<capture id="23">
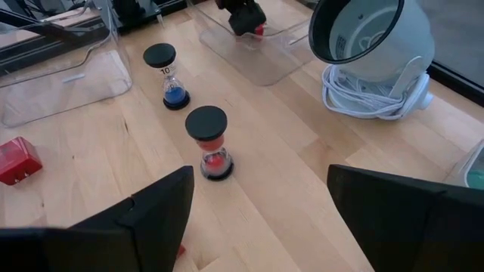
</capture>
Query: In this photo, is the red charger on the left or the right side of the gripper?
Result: left
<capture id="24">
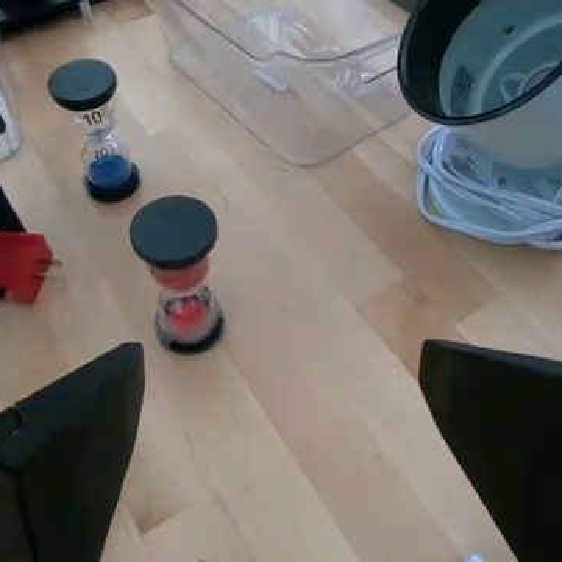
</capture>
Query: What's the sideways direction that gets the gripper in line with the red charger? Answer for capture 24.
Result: left
